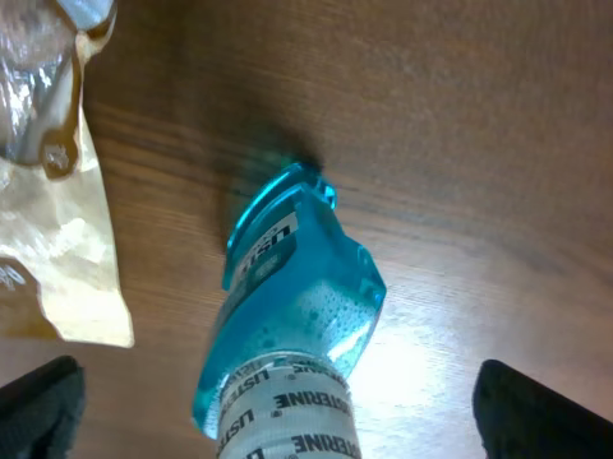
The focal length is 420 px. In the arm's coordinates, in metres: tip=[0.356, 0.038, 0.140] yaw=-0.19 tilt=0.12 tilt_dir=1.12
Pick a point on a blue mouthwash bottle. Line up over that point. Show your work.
Blue mouthwash bottle: at (302, 262)
Where the gripper would land: (276, 380)
Offset right in the picture ≈ 0.008 m
Offset up in the picture ≈ 0.017 m
Picture right, in the arm's axes = (cos(yaw), sin(yaw)) = (cos(-0.19), sin(-0.19)) = (0.982, -0.189)
Picture up, in the arm's axes = (-sin(yaw), cos(yaw)) = (0.189, 0.982)
Move = offset right * picture right + offset up * picture up = 0.008 * (0.982, -0.189) + 0.017 * (0.189, 0.982) = (0.011, 0.015) m
New position = tip + move = (0.356, 0.038) + (0.011, 0.015) = (0.367, 0.053) m
Distance to move = sqrt(0.011^2 + 0.015^2) = 0.019 m
Lined up to begin with (within 0.02 m)? 0.019 < 0.02, so yes
